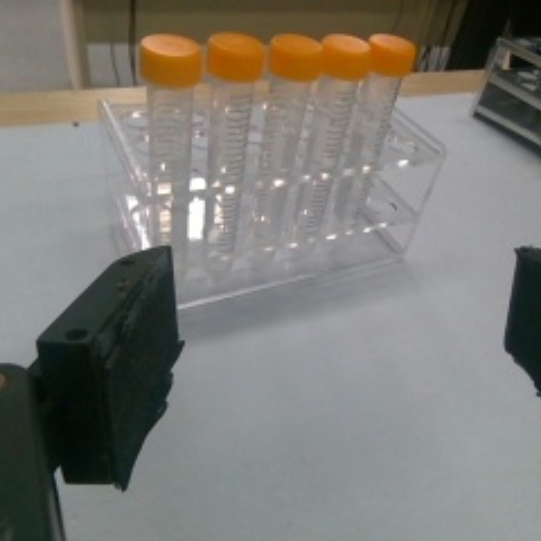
Operator: Would the orange cap at (172, 61) make it through a 4 centimeters-wide passage?
1) Yes
2) No
Robot: 1)
Operator: Camera-to-orange cap at (172, 61) range?
1) 50 centimeters
2) 16 centimeters
3) 28 centimeters
4) 89 centimeters
Robot: 2)
